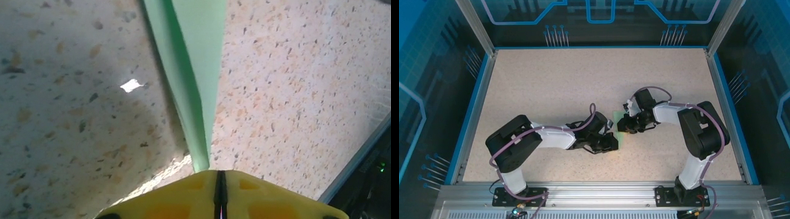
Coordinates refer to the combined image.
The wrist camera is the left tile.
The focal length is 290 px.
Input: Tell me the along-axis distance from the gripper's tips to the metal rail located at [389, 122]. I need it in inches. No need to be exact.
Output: ~9 in.
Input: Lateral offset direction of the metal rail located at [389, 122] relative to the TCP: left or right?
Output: Right.
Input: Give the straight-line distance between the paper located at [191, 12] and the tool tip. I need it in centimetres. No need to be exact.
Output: ~6 cm.
